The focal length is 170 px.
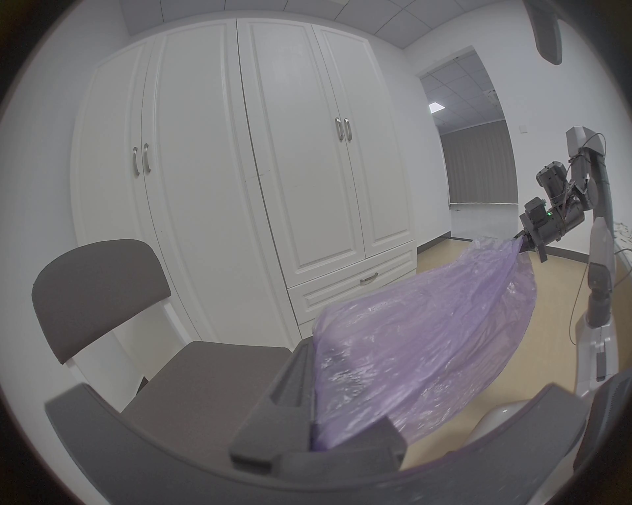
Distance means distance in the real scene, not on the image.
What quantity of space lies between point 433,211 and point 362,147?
5.673ft

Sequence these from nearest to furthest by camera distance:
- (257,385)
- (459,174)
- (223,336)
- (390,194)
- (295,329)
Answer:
1. (257,385)
2. (223,336)
3. (295,329)
4. (390,194)
5. (459,174)

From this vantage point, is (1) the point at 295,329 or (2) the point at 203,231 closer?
(2) the point at 203,231

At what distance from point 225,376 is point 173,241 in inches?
17.98

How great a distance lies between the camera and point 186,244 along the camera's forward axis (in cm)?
49.5

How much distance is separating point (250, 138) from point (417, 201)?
1.824 metres

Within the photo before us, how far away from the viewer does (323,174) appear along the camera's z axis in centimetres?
65.0

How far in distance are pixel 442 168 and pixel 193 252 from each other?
2824 mm

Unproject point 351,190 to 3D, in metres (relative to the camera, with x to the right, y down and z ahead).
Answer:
(0.154, -0.273, 0.711)

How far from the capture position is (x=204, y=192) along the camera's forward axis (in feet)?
1.611

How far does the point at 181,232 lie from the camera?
48.1 cm

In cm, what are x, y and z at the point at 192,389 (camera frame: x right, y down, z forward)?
(-26.7, 29.7, 25.5)

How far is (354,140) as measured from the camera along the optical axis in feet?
2.217

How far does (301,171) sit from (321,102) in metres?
0.348

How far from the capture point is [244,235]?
0.572 metres

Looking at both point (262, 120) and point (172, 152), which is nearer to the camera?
point (172, 152)

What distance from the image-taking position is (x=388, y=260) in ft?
2.828

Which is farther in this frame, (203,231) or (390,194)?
(390,194)

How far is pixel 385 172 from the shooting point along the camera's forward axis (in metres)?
0.771

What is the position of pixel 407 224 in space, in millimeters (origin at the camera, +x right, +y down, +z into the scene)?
(516, -166, 888)

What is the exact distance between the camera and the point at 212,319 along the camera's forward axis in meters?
0.568

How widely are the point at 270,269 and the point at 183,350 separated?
403 millimetres

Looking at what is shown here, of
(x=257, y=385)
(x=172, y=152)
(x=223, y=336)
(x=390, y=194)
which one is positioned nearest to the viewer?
(x=257, y=385)
